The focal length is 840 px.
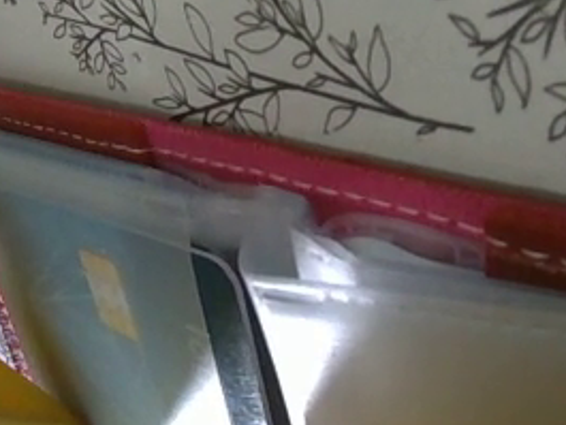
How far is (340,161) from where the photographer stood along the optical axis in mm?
72

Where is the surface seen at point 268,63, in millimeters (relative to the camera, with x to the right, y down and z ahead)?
(-1, -13, 75)

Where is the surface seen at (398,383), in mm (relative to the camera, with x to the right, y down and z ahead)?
(10, 15, 72)

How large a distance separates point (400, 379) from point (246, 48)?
3.2cm

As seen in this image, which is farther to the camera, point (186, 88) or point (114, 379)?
point (114, 379)

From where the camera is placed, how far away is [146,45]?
0.09 m

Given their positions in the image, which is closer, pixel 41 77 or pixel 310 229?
pixel 310 229

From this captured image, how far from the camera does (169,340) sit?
3.85 inches

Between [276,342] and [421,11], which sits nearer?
[421,11]

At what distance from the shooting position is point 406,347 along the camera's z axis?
6.9 cm

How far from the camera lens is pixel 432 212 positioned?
6.5cm

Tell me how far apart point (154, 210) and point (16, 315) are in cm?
5.4

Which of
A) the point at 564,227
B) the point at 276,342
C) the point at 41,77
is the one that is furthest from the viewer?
the point at 41,77

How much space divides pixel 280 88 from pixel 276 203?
0.01m

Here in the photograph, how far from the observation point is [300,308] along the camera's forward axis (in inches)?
3.01

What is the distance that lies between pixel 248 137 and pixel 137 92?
1.8 centimetres

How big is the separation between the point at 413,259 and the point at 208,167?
25 mm

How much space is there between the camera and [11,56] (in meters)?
0.11

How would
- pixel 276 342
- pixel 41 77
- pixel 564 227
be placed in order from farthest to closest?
pixel 41 77 → pixel 276 342 → pixel 564 227

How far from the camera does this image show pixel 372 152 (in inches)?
2.75

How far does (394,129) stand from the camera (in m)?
0.07

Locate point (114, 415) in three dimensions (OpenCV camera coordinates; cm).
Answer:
(-2.5, 3.0, 12.0)
